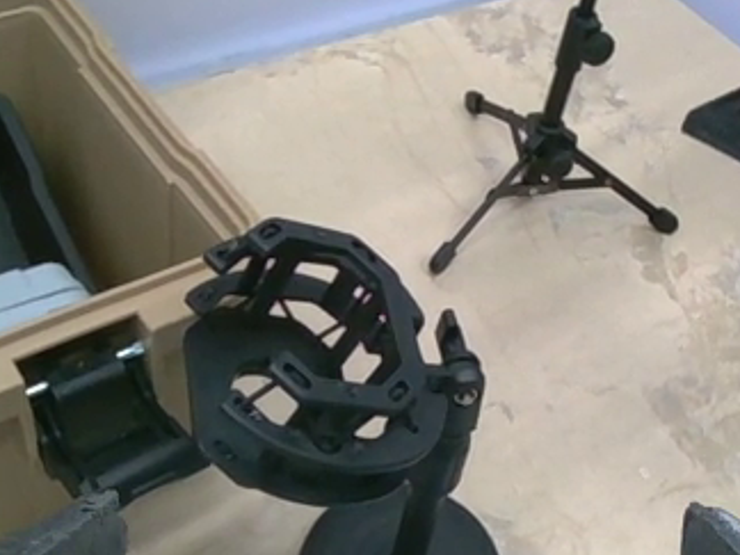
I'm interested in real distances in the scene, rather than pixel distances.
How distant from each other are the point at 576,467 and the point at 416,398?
0.273 m

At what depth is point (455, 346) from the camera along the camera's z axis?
1.268 feet

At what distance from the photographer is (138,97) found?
0.486 meters

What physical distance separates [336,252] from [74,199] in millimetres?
271

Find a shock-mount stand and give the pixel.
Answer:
(330,377)

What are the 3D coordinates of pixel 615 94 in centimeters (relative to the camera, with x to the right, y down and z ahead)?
(21.2, -15.6, 84.3)

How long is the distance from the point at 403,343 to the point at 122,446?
0.417 ft

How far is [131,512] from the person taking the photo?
52.4 centimetres

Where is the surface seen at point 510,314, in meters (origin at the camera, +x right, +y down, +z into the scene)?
(0.095, 0.025, 0.654)

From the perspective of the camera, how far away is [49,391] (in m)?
0.384

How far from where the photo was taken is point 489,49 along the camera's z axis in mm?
865

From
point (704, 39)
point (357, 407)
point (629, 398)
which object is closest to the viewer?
point (357, 407)

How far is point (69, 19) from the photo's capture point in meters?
0.524

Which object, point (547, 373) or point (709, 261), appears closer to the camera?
point (547, 373)

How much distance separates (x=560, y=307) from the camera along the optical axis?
66.4 centimetres

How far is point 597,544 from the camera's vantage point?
1.771 feet

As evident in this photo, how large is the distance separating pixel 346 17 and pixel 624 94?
0.815ft

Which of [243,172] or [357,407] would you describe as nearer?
[357,407]
